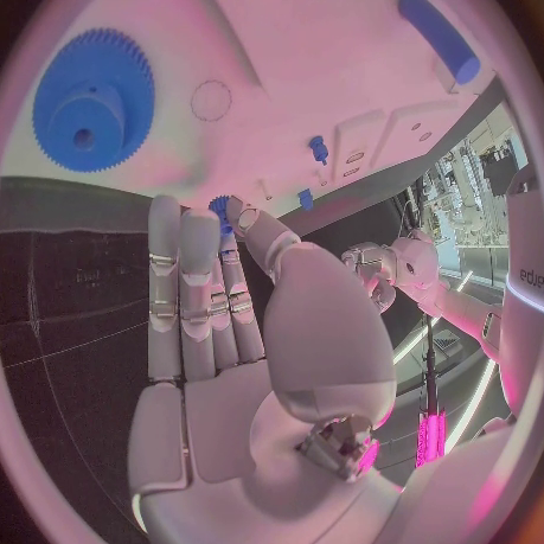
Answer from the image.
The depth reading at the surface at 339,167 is 7.0 inches.
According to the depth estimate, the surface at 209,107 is 2.7 inches from the camera.
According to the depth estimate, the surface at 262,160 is 5.3 inches from the camera.
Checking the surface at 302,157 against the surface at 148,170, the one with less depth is the surface at 148,170.
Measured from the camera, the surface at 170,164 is 3.7 inches away.
